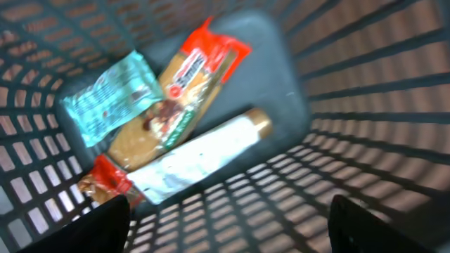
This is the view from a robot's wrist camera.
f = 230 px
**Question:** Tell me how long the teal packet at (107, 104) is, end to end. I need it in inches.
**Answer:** 4.8

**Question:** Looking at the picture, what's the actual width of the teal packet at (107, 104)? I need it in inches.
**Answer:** 2.8

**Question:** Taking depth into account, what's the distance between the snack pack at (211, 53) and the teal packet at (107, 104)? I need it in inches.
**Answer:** 6.3

